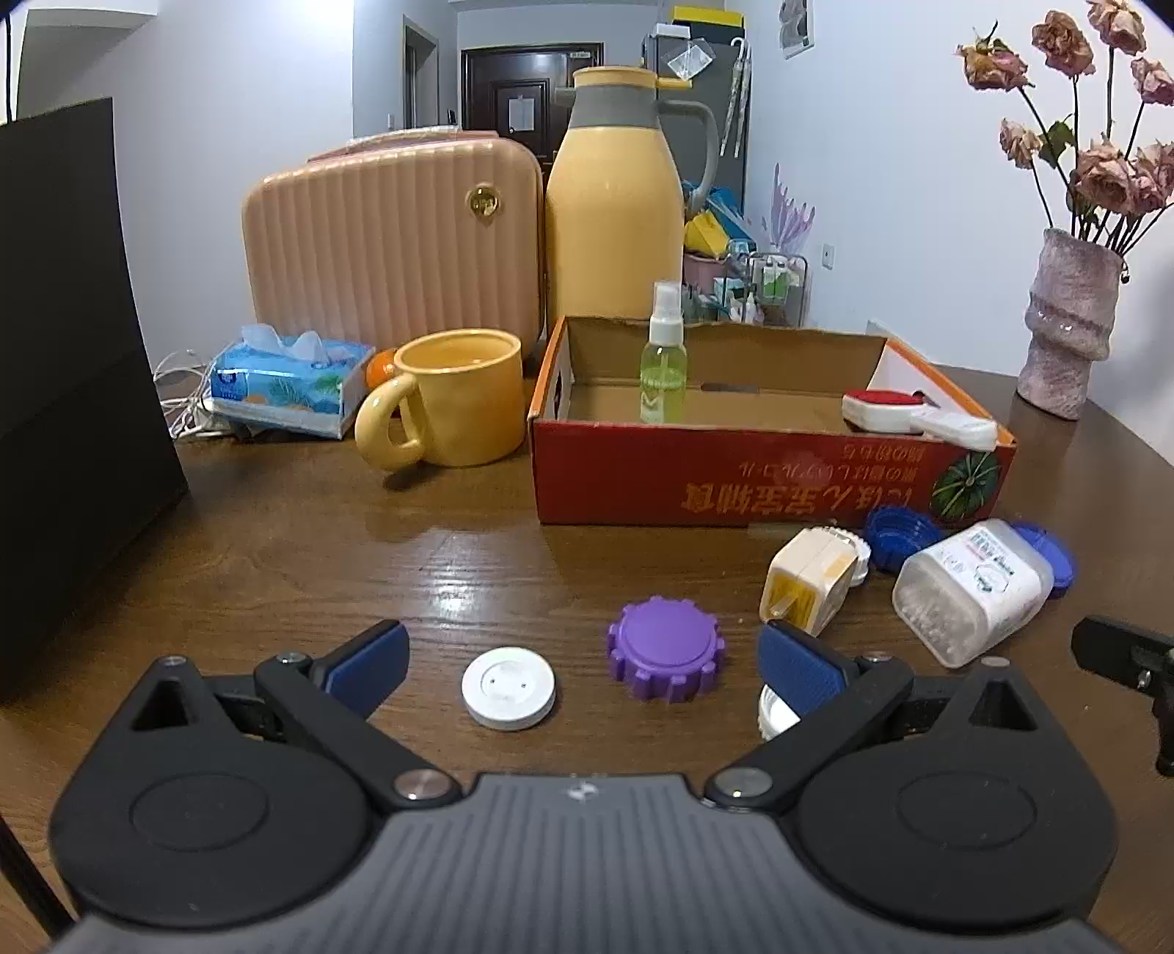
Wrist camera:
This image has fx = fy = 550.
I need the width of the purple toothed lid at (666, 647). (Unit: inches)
I'd say 2.0 in.

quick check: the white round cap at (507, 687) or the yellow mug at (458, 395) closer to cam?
Should be the white round cap.

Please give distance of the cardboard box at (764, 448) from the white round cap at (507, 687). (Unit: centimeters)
Just about 18.5 cm.

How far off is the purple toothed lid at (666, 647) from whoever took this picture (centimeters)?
Roughly 23.0 cm from the viewpoint.

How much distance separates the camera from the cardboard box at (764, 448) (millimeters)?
The depth is 294 mm.

